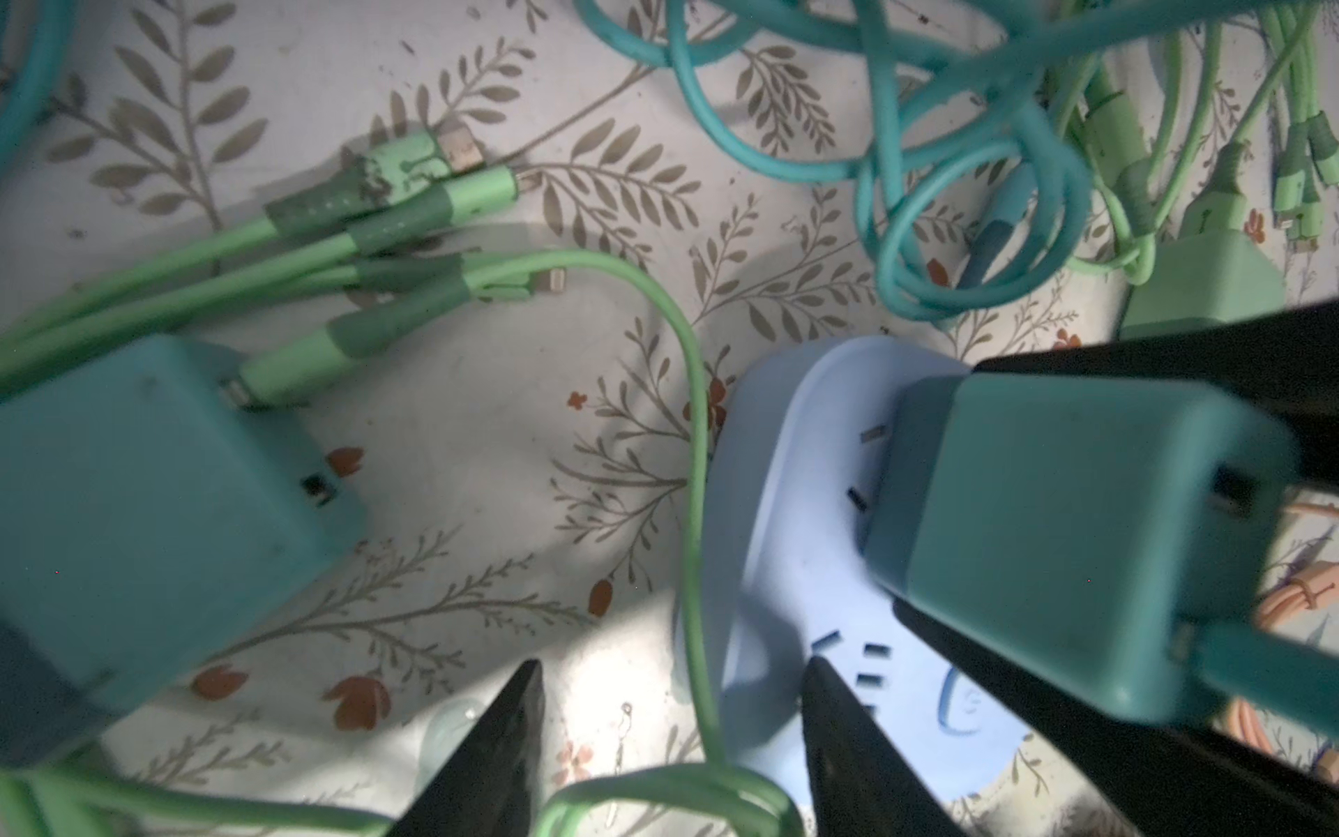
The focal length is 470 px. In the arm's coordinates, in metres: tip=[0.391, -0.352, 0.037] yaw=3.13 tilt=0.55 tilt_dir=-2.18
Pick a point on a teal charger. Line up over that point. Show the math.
Teal charger: pixel (1076, 513)
Where the gripper would land: (665, 690)
Gap right in the picture ≈ 0.044 m
Gap up in the picture ≈ 0.040 m
Picture right, in the arm's axes = (cos(yaw), sin(yaw)) = (cos(3.13), sin(3.13)) = (-1.000, 0.012)
Picture up, in the arm's axes = (-sin(yaw), cos(yaw)) = (-0.012, -1.000)
Move = gap right × picture right + gap up × picture up = 0.044 × (-1.000, 0.012) + 0.040 × (-0.012, -1.000) = (-0.044, -0.039) m
Target = tip + move = (0.391, -0.352) + (-0.044, -0.039) = (0.347, -0.391) m
Length of the move = √((-0.044)² + (-0.039)²) = 0.059 m
Lined up to begin with (within 0.02 m)? 0.059 ≥ 0.02, so no
